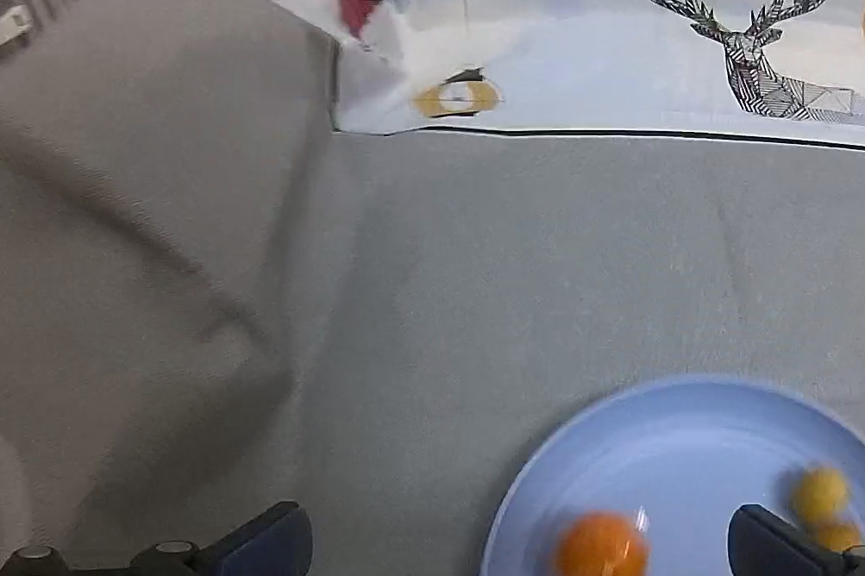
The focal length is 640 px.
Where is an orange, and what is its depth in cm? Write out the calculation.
Location: (602, 554)
Edge pixels: (554, 559), (647, 559)
Span in pixels = 647 − 554 = 93 px
True span ≈ 3.5 cm
Depth = focal length × true span / span in pixels = 640 × 3.5 / 93 = 24.1 cm
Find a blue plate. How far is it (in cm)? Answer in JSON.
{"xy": [679, 453], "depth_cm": 27.8}
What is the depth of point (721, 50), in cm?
46.2
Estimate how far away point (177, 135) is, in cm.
22.2
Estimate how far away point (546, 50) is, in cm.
46.3
